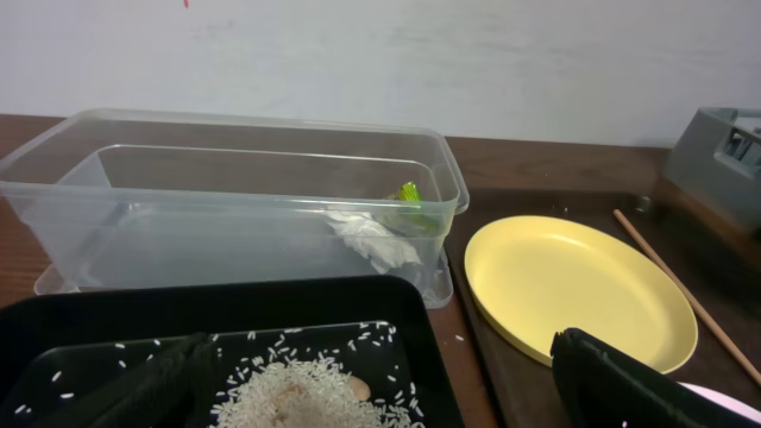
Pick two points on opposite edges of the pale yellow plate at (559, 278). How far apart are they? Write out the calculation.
Actual size ~ 17.4 cm
Edges: (471, 285), (686, 300)
Size in the image = sqrt((686 - 471)**2 + (300 - 285)**2) = 216 px
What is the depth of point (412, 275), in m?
0.30
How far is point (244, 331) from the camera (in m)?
0.27
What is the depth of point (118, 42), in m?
0.49
